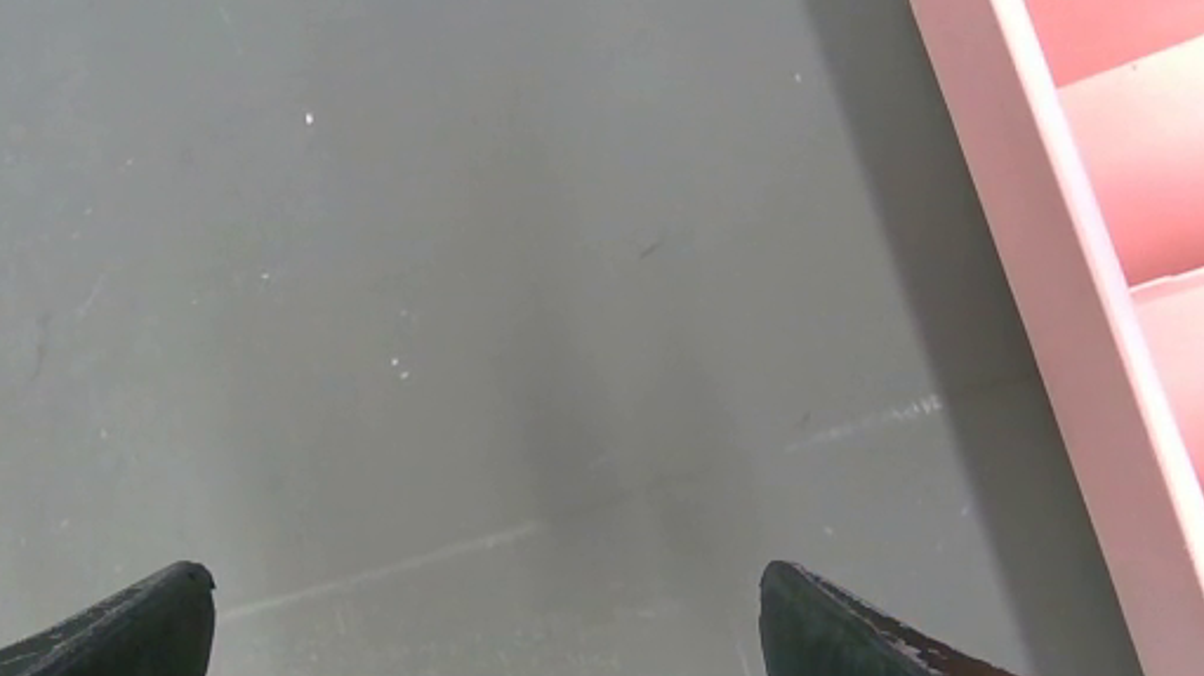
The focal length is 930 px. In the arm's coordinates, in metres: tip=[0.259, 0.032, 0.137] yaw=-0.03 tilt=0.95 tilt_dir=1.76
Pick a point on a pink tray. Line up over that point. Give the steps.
Pink tray: at (1073, 166)
Going straight down, the gripper lands at: (611, 544)
Error right in the image ≈ 0.097 m
Error up in the image ≈ 0.073 m
Image right, in the arm's axes = (cos(yaw), sin(yaw)) = (cos(-0.03), sin(-0.03)) = (1.000, -0.030)
Image up, in the arm's axes = (-sin(yaw), cos(yaw)) = (0.030, 1.000)
Move = error right * image right + error up * image up = 0.097 * (1.000, -0.030) + 0.073 * (0.030, 1.000) = (0.099, 0.070) m
New position = tip + move = (0.259, 0.032) + (0.099, 0.070) = (0.358, 0.102) m
Length of the move = sqrt(0.099^2 + 0.070^2) = 0.121 m
Already lined up (within 0.02 m)? 0.121 >= 0.02, so no
